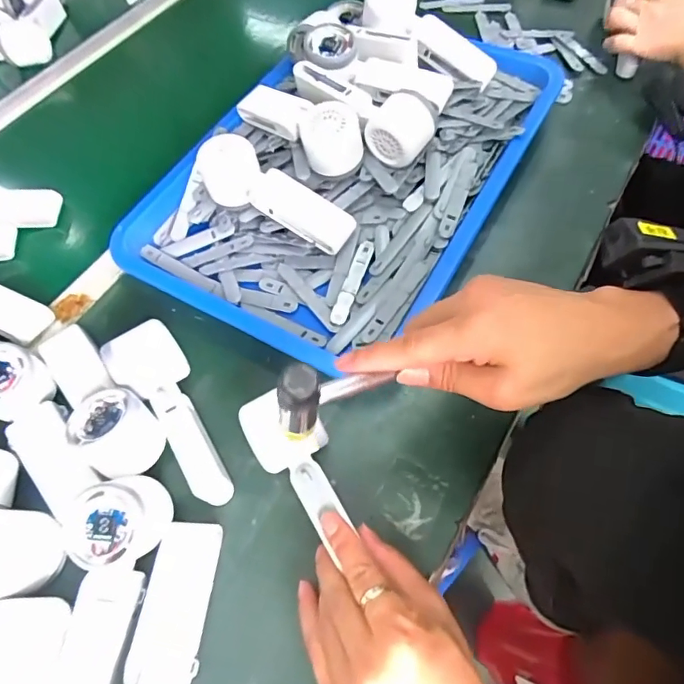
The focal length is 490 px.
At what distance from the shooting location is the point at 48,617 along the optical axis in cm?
34.7

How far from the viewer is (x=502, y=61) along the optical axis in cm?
57.8

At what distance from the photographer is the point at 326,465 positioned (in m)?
0.398

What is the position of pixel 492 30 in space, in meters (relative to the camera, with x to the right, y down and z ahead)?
(0.212, -0.438, 0.678)

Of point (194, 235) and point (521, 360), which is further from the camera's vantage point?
point (194, 235)

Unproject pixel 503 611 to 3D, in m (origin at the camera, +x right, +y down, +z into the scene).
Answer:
(0.294, 0.490, 0.890)

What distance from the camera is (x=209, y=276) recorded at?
19.28 inches

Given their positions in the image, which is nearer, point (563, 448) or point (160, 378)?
point (563, 448)

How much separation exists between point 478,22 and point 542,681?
0.940 metres

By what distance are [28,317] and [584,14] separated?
81.6 centimetres

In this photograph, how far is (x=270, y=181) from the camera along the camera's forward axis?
48.0cm

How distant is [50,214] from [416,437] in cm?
48.4

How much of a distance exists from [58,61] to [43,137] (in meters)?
0.129

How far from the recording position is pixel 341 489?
0.386 metres

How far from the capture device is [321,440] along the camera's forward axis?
14.96 inches

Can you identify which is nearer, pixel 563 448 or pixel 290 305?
pixel 563 448

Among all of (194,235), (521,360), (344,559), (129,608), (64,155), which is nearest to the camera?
(521,360)

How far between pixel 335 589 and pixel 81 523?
18.3 centimetres

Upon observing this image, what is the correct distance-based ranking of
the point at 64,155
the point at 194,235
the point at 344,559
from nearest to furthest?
the point at 344,559, the point at 194,235, the point at 64,155

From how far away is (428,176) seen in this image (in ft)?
1.656

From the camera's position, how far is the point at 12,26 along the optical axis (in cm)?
72.5

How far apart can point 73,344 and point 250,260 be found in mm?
182

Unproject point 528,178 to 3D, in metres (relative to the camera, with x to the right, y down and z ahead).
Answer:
(0.206, -0.181, 0.533)
